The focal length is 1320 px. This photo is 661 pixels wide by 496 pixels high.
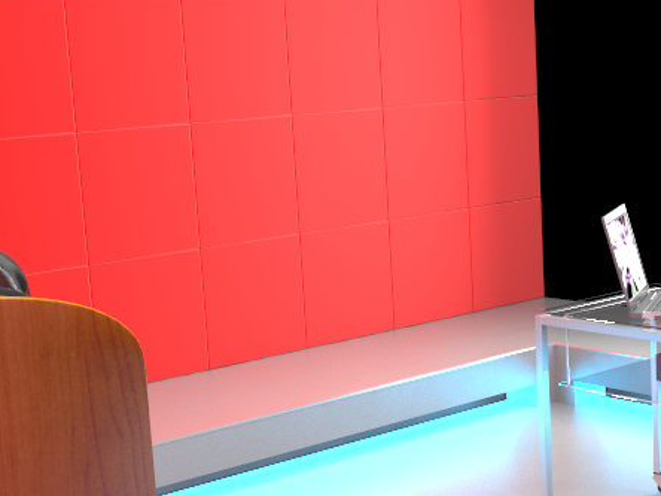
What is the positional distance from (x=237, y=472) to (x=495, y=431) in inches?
41.2

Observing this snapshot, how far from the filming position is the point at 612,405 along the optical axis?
17.7 feet

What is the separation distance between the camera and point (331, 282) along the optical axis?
5.74 meters

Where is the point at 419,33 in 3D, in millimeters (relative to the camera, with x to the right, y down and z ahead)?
(398, -961, 5965)

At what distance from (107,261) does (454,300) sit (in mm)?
1850

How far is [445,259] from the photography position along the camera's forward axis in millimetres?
6156

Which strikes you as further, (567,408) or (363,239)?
(363,239)

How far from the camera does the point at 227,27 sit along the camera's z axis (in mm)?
5330

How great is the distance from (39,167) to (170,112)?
60 cm

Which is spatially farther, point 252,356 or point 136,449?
point 252,356

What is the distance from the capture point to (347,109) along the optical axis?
5738 millimetres

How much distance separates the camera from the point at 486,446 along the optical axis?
492 cm

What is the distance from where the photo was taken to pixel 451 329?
590 centimetres

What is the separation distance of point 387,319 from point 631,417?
4.13 ft

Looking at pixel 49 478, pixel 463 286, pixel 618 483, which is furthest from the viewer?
pixel 463 286

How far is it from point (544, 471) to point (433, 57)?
2628mm

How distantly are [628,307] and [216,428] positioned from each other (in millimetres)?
1535

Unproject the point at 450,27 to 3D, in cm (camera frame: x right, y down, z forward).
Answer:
(55, -101, 608)

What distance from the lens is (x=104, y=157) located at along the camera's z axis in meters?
5.03

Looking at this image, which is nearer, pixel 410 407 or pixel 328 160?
pixel 410 407

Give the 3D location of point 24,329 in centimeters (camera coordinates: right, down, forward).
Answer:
(-17, 5, 73)

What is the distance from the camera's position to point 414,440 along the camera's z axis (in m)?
5.06

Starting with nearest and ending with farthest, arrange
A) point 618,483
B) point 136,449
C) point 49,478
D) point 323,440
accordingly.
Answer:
point 49,478, point 136,449, point 618,483, point 323,440
